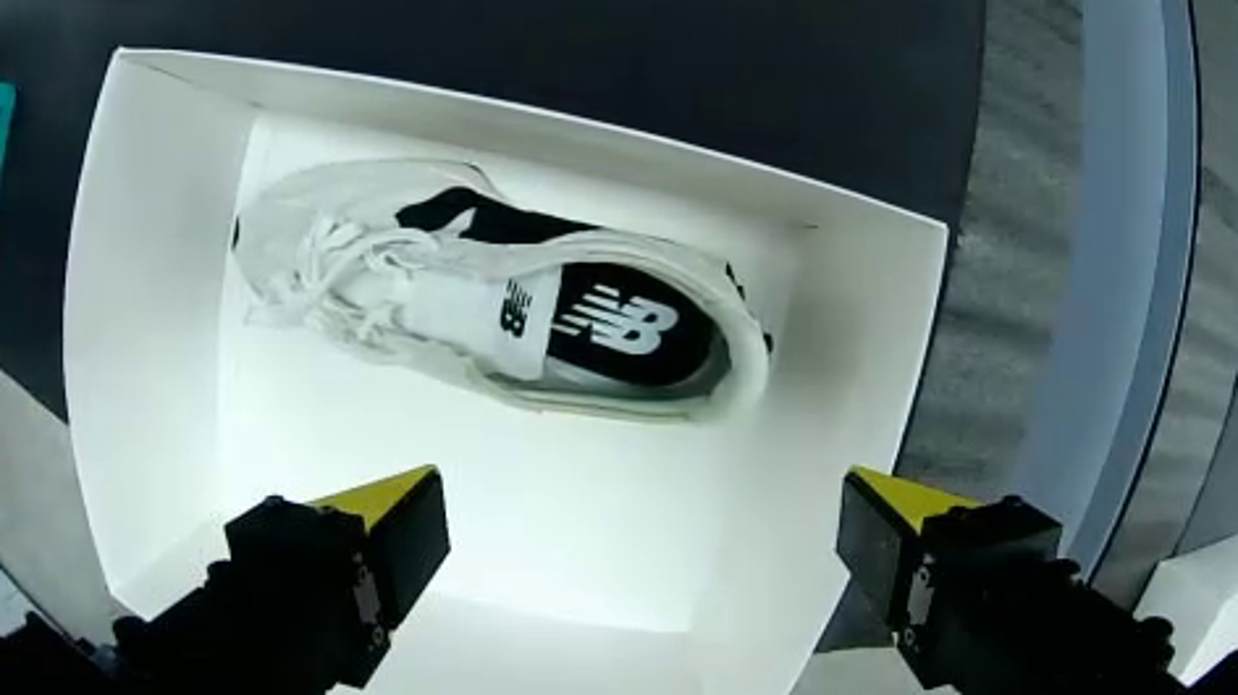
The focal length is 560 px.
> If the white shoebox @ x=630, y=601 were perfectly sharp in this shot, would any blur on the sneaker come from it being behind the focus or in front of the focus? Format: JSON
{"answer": "in front of the focus"}
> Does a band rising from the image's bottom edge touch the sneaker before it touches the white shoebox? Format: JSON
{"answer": "no"}
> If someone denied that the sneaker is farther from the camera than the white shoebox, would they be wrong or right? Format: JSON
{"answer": "right"}
